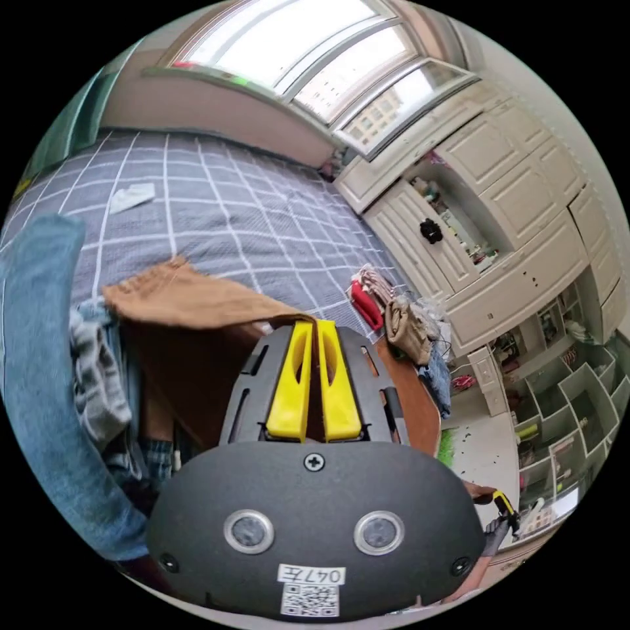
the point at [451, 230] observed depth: 7.8 ft
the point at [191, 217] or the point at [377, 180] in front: the point at [191, 217]
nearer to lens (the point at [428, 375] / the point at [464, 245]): the point at [428, 375]
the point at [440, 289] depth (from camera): 9.0 ft
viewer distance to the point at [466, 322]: 8.5 ft
